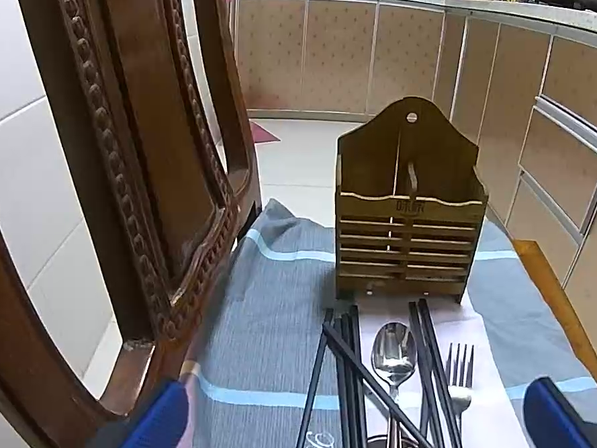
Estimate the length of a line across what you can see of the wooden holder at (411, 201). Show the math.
True span ≈ 20.1 cm
Edge pixels: (407, 294), (414, 97)
Span in the image = √((414 − 407)² + (294 − 97)²) = 197 px
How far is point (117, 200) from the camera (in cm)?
21.2
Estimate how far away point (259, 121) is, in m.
2.213
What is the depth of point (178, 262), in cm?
28.9
